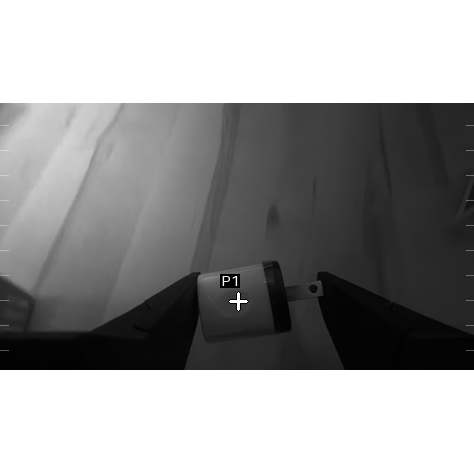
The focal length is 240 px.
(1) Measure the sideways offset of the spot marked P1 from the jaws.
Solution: 10 mm left
